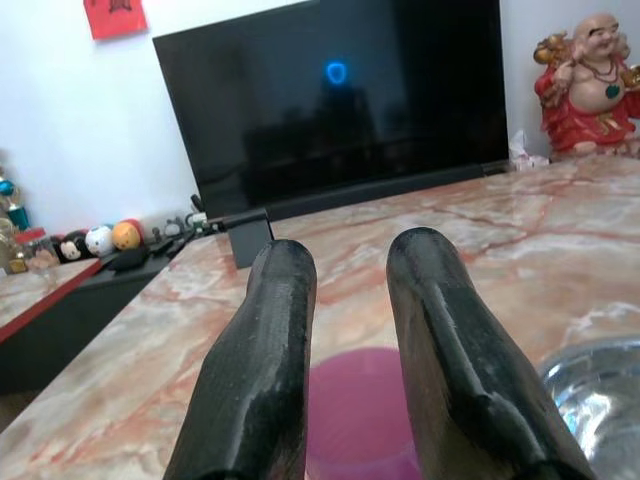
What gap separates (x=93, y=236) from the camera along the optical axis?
155.5 cm

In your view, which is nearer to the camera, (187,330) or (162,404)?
(162,404)

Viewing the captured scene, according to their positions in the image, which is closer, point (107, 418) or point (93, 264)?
point (107, 418)

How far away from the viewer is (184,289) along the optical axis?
0.621 metres

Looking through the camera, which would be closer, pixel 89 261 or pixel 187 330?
pixel 187 330

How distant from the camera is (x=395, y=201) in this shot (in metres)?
0.825

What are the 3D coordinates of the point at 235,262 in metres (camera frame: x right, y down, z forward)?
(-0.141, 0.044, 0.649)

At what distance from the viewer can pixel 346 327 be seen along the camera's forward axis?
411 mm

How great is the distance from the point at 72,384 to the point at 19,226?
1.504 metres

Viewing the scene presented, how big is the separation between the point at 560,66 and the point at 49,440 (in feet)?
4.898

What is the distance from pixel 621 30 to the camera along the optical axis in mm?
1334

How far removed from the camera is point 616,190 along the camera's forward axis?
60.4 centimetres

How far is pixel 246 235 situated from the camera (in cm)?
65.5

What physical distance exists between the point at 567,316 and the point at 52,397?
1.665 feet

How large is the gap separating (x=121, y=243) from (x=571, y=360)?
1.616 metres

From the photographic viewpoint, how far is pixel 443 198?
2.506 feet

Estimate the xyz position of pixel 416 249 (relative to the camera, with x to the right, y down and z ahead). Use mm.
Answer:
(23, 3, 98)

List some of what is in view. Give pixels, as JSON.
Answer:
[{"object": "cup", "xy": [360, 401]}]
